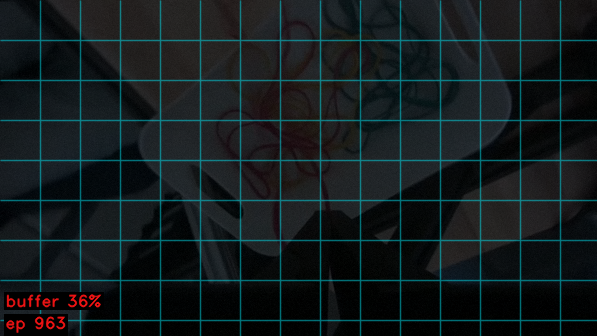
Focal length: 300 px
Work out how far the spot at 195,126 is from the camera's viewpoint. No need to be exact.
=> 25 cm
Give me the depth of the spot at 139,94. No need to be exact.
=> 25 cm
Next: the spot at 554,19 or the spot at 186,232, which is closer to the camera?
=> the spot at 554,19
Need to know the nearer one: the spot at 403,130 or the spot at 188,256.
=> the spot at 403,130
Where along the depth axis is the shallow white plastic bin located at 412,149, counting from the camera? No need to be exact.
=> 23 cm
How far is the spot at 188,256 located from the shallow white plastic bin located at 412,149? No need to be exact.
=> 27 cm
